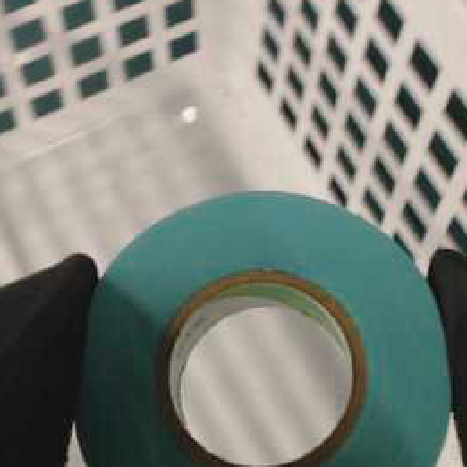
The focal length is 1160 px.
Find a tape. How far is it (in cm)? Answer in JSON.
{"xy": [226, 254], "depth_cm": 14.8}
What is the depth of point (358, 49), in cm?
29.4
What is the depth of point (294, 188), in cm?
36.5
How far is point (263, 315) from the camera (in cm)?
34.5
